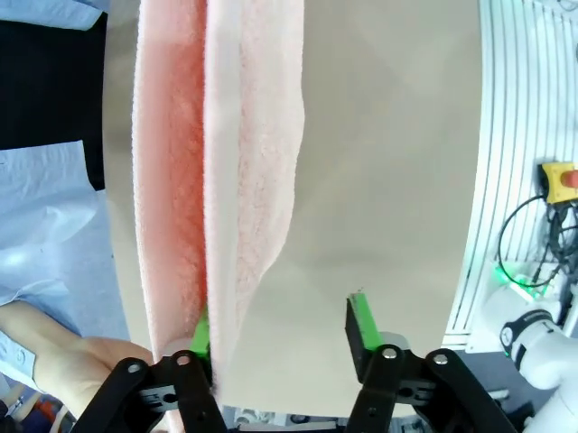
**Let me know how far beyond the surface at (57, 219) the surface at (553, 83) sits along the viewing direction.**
10.5cm.

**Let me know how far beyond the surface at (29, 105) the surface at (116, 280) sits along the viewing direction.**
22.8cm.

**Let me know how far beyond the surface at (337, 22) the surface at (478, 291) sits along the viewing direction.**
24.2cm.

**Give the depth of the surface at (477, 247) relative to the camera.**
61.1cm.

